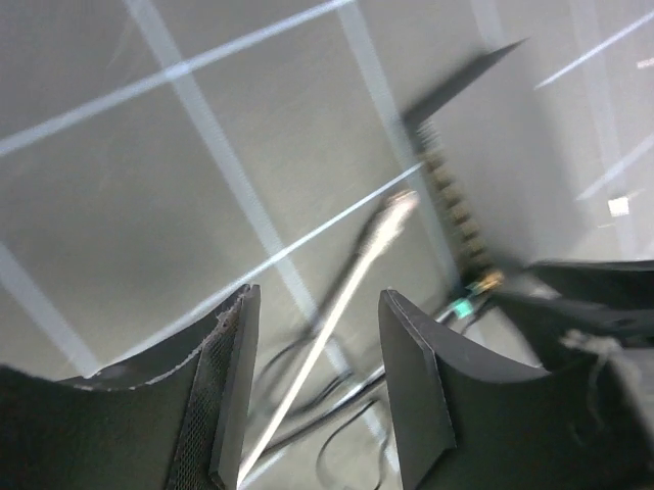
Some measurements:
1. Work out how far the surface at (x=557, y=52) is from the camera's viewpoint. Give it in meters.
0.31
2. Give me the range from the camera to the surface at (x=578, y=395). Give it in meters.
0.04
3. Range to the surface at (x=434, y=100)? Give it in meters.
0.25
